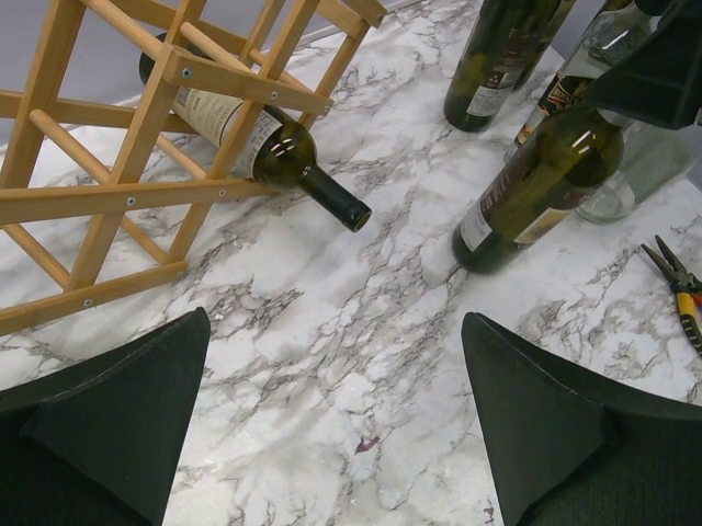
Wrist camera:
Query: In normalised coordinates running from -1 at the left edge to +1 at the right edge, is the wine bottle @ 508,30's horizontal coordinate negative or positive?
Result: Positive.
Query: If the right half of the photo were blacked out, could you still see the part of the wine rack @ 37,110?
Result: Yes.
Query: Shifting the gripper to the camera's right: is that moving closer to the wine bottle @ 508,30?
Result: Yes.
